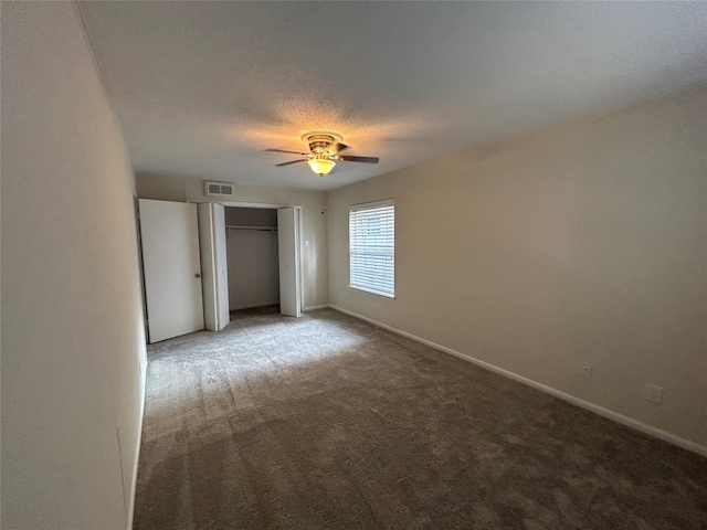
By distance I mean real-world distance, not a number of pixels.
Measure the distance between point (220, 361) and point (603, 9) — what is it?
4.10m

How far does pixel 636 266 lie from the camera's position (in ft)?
7.37

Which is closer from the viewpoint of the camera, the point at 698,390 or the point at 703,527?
the point at 703,527

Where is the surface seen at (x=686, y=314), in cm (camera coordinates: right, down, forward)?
(229, 34, 206)

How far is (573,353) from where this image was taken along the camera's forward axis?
261 cm

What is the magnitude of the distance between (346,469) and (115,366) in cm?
145

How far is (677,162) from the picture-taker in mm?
2041

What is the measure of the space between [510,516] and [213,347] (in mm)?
3580

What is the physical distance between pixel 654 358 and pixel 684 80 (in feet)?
6.11

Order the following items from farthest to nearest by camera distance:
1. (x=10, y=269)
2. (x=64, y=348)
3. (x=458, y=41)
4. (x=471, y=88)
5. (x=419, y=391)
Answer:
(x=419, y=391) > (x=471, y=88) > (x=458, y=41) > (x=64, y=348) > (x=10, y=269)

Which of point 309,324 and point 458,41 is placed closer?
point 458,41

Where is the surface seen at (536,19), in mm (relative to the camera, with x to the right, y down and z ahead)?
(806, -1084, 1321)

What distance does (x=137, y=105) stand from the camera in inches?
81.8

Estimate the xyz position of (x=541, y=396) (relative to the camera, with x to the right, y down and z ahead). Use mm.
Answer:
(1708, 1197, 2717)

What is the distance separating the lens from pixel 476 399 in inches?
106

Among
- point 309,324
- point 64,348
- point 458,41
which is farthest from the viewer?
point 309,324

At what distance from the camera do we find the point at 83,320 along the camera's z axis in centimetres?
104

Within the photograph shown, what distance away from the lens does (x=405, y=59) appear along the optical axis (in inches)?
62.6

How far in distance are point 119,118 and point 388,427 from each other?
10.3ft

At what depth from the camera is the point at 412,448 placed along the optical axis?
6.81 ft

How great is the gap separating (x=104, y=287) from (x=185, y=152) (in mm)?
2300

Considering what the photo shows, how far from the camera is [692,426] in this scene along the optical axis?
205 cm
